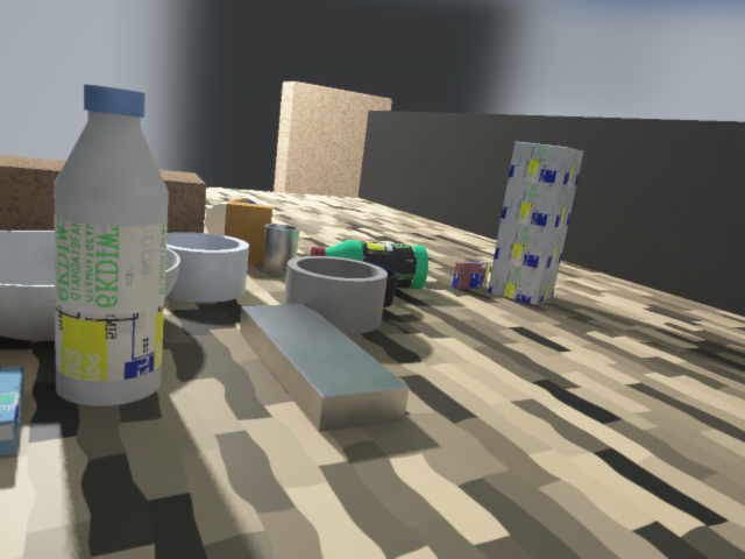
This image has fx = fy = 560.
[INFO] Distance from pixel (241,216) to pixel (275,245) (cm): 7.1
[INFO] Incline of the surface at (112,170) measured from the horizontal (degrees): 65
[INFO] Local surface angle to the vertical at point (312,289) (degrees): 0
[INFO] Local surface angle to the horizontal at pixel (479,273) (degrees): 90
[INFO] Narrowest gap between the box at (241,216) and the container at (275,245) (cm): 1.5
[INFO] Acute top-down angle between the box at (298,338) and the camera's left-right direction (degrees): 62
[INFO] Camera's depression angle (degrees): 14
